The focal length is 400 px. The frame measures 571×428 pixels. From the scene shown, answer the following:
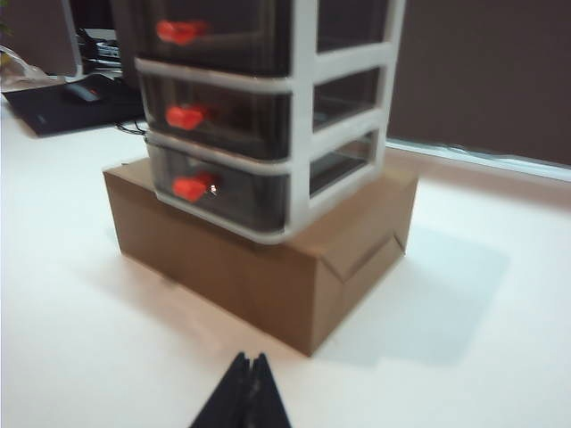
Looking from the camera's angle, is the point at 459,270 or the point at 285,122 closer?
the point at 285,122

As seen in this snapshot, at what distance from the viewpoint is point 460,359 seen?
0.975 feet

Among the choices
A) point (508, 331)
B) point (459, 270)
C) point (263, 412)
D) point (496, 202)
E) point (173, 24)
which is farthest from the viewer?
point (496, 202)

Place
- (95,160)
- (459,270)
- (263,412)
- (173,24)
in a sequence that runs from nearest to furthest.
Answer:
(263,412)
(173,24)
(459,270)
(95,160)

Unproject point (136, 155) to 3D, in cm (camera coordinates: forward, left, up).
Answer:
(66.2, 25.1, 9.3)

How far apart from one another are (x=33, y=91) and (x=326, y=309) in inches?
38.89

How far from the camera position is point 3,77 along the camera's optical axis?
3.749ft

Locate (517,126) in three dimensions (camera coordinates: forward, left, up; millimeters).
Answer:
(593, -329, 126)

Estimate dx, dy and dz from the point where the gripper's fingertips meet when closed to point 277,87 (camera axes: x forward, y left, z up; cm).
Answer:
(12.7, -0.1, 10.6)

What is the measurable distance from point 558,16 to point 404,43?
19.9 cm

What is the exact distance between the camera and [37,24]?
115.1 centimetres

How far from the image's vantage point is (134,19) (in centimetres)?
26.3

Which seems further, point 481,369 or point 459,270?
point 459,270

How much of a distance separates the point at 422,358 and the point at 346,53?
0.222 m

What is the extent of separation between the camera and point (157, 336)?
31.3 cm

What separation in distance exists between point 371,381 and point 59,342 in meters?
0.231

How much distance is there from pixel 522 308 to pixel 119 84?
1.020m

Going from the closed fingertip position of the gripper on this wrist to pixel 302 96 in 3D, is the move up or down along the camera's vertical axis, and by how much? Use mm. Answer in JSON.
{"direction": "up", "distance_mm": 105}

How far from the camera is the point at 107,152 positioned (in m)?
0.669

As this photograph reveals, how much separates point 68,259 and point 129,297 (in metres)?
0.097

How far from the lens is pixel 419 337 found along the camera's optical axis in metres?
0.315

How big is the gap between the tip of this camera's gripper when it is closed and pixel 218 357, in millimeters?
216

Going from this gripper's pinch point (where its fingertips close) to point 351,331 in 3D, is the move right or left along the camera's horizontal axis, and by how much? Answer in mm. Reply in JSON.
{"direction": "right", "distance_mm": 57}

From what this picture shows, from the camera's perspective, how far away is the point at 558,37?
0.524 metres

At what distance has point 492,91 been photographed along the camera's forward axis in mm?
589

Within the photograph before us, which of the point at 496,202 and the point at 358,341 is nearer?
the point at 358,341

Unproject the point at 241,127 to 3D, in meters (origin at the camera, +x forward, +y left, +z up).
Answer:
(0.244, 0.030, 0.051)
